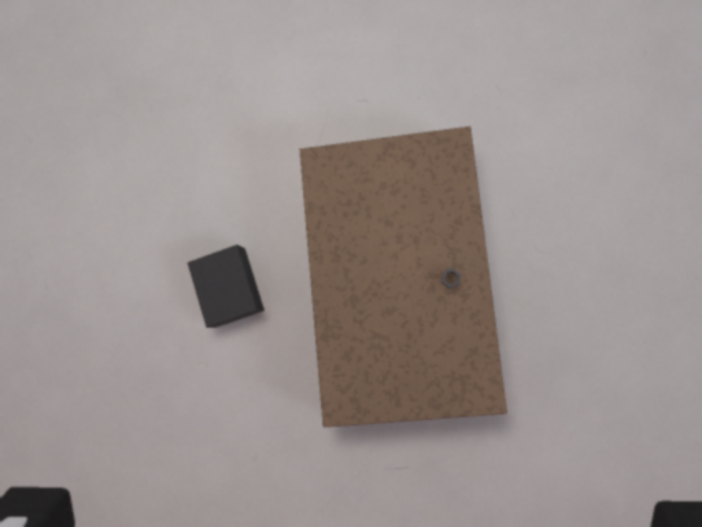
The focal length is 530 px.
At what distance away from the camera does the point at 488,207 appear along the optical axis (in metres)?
0.328

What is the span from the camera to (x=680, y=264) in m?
0.311

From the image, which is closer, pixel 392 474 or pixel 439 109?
pixel 392 474

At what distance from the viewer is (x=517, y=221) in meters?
0.325

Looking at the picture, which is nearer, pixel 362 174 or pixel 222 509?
pixel 362 174

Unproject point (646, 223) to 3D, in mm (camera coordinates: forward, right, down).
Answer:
(316, 177, -24)

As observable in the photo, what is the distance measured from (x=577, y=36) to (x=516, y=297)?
170 millimetres

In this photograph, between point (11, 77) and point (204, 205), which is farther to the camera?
point (11, 77)

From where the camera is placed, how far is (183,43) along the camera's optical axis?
1.200 ft

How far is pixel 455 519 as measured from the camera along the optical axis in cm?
31.0

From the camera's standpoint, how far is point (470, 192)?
0.965ft

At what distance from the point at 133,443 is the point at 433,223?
235 mm

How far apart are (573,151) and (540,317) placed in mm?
105

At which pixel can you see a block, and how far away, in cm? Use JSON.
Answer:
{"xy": [225, 286], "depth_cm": 32.4}

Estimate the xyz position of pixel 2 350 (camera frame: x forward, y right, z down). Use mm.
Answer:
(356, -235, 59)

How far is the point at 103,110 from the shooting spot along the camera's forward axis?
1.205ft

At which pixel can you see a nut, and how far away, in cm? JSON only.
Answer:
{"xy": [455, 273], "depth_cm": 28.5}

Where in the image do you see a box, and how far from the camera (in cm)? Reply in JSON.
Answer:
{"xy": [394, 280], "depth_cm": 29.4}

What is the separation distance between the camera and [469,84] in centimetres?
33.8

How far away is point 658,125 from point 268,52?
25.3 cm
